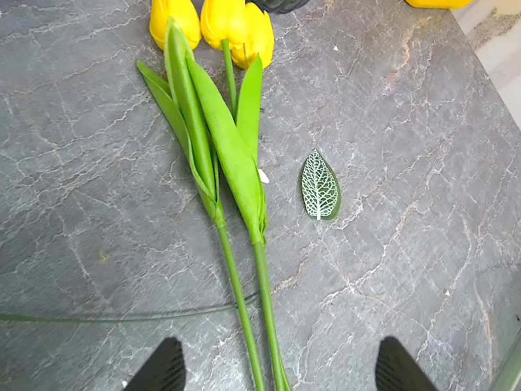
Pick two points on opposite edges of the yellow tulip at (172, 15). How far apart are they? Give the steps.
Physical size ~ 2.9 cm
Edge pixels: (150, 17), (197, 14)
Apparent size = sqrt((197 - 150)**2 + (17 - 14)**2) = 47 px
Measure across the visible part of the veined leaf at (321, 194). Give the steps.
Physical size ~ 5.2 cm
Edge pixels: (313, 151), (326, 219)
Apparent size = sqrt((326 - 313)**2 + (219 - 151)**2) = 69 px
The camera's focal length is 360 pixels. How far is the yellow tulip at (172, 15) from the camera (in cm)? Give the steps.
Distance = focal length * physical size / apparent size = 360 * 2.9 / 47 = 22.2 cm
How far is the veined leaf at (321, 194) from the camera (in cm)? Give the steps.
Distance = focal length * physical size / apparent size = 360 * 5.2 / 69 = 27.1 cm
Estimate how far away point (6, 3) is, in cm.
20.6
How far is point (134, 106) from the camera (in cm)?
22.5
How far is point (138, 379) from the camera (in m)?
0.076
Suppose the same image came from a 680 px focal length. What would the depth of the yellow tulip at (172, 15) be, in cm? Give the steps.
Distance = focal length * physical size / apparent size = 680 * 2.9 / 47 = 42.0 cm
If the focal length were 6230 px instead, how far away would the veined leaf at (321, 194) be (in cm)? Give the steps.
Distance = focal length * physical size / apparent size = 6230 * 5.2 / 69 = 469.5 cm
